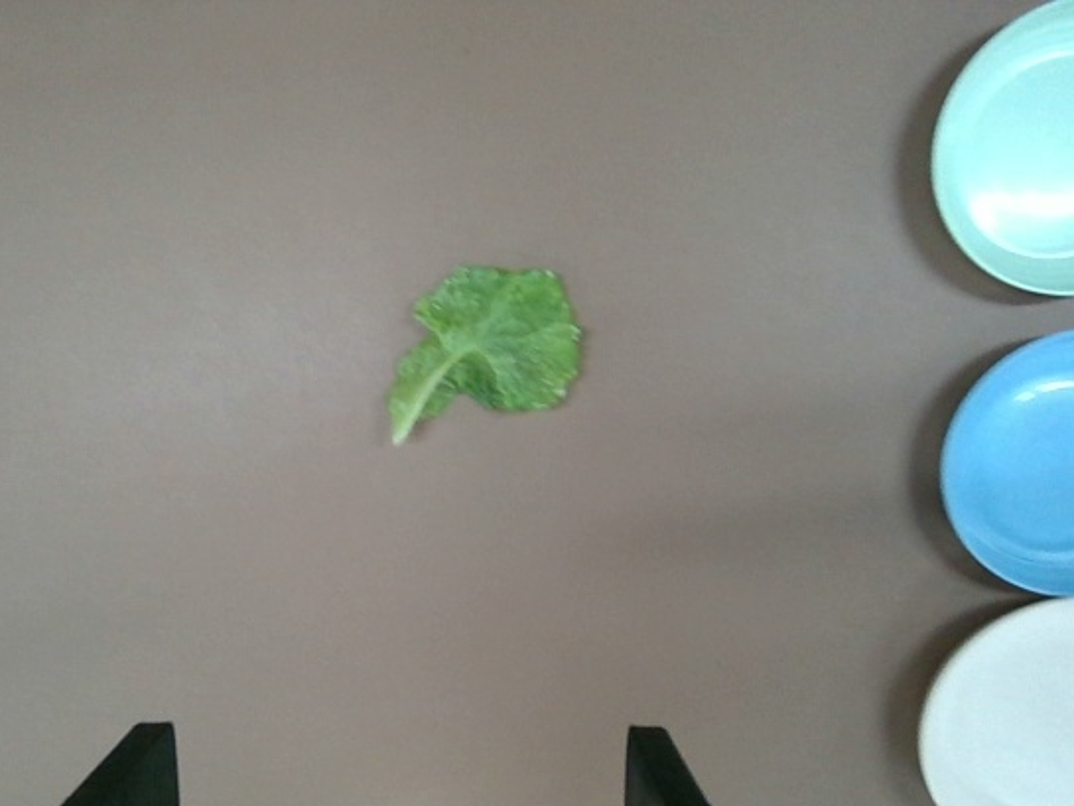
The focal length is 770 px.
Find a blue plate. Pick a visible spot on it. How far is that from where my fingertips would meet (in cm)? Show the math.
Where the fingertips would meet: pixel (401, 770), depth ≈ 16.4 cm
Blue plate: pixel (1009, 434), depth ≈ 56.4 cm
Forward = object depth − fingertip depth = 56.4 − 16.4 = 40.0 cm
Right of the fingertips ≈ 42.8 cm
Down from the fingertips ≈ -9.7 cm
Distance = √(forward² + right² + down²) = √(40.0² + 42.8² + (-9.7)²) = 59.4 cm
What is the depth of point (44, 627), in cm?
66.1
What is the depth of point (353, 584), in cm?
63.3
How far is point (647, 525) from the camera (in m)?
0.607
